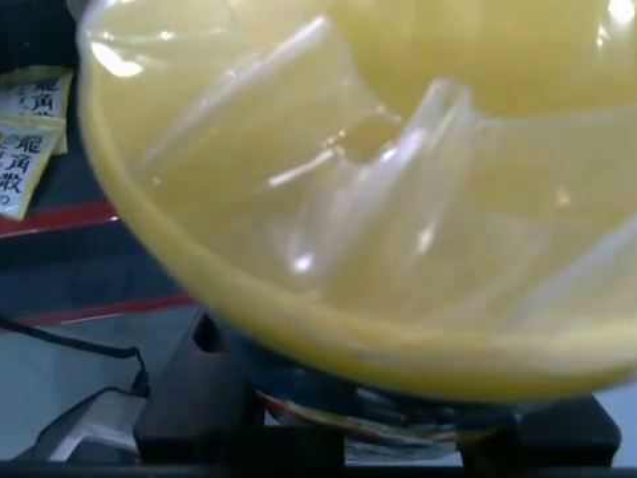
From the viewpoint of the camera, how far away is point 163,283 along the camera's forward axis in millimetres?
1042

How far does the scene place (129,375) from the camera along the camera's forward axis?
3.586ft

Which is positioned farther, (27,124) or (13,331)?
(13,331)

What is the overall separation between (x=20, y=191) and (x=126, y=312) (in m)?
0.463

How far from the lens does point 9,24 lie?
70.8 cm

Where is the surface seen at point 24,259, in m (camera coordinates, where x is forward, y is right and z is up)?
(1.054, -0.716, -0.050)

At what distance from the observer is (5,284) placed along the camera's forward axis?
1.034m

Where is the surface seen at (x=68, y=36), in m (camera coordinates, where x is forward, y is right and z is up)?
(0.733, -0.423, 0.343)

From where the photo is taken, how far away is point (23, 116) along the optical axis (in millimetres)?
735

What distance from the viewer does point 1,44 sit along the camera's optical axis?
0.737 meters

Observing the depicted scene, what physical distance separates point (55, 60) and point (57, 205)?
0.283m

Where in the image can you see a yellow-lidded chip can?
(422, 173)

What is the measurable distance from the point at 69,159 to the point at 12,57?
0.738 feet

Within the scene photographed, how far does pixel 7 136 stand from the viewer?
2.355ft

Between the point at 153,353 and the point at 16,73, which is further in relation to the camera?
the point at 153,353

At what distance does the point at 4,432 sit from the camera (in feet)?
3.468

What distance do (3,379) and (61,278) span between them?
319 mm
